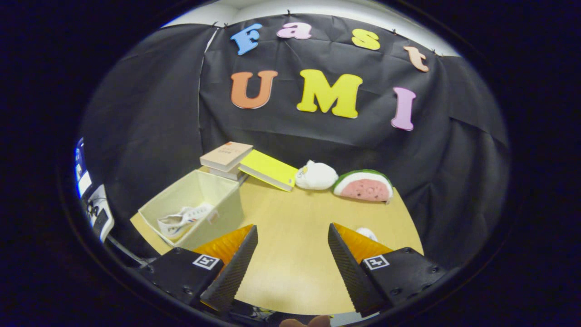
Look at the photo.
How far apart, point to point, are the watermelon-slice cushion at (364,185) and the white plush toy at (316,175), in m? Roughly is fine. The watermelon-slice cushion at (364,185) and the white plush toy at (316,175) are 0.23 m apart.
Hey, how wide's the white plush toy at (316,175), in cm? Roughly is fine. The white plush toy at (316,175) is roughly 19 cm across.
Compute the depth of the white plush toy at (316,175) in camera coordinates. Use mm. The white plush toy at (316,175) has a depth from the camera of 642 mm.
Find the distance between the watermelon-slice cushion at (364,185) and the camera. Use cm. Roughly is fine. The watermelon-slice cushion at (364,185) has a depth from the camera of 59 cm.
